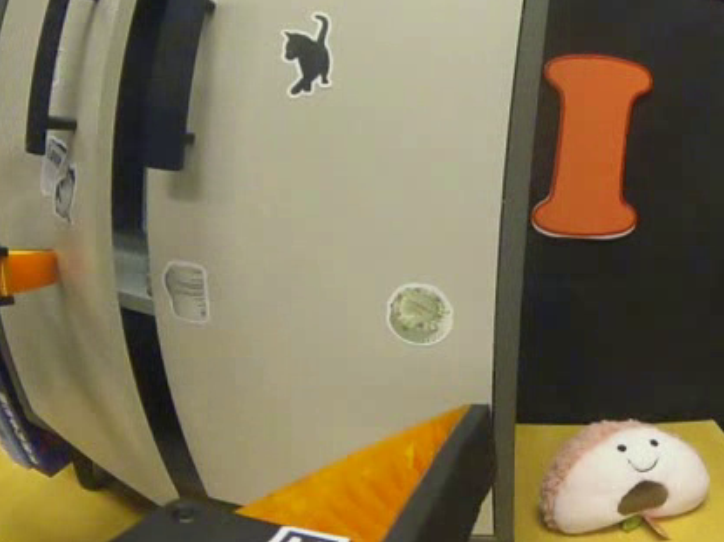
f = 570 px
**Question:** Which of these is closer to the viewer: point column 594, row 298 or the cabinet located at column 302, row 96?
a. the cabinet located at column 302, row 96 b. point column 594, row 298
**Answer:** a.

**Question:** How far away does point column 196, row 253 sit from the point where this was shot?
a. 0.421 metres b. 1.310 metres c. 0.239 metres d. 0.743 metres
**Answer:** a.

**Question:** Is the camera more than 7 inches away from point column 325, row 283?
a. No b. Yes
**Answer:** b.

